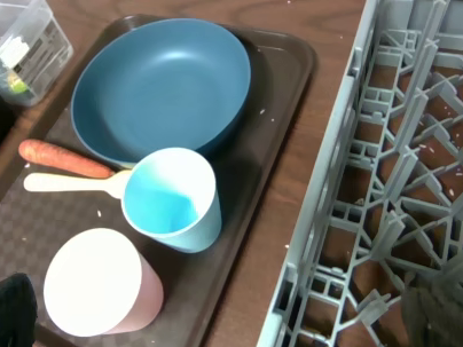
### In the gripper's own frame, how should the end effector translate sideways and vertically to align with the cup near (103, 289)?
7.8 centimetres left; 12.0 centimetres down

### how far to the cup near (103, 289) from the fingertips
19.6 centimetres

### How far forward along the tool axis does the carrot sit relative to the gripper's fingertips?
31.7 centimetres

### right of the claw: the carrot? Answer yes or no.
No

